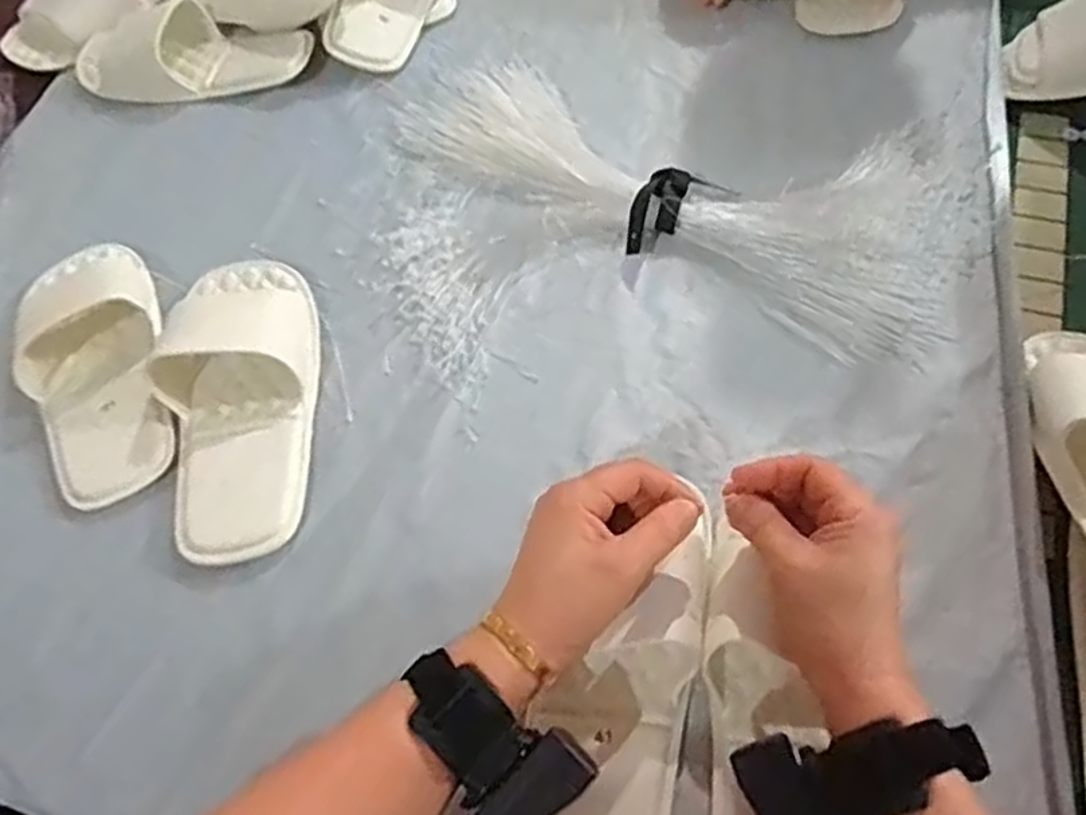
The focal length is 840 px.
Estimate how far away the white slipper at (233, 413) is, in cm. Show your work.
Edges: (222, 265), (267, 555)
True size parallel to the image plane ≈ 19.8 cm
Size in the image = √((267 − 222)² + (555 − 265)²) = 293 px
Depth = focal length × true size / size in the image = 840 × 19.8 / 293 = 56.8 cm
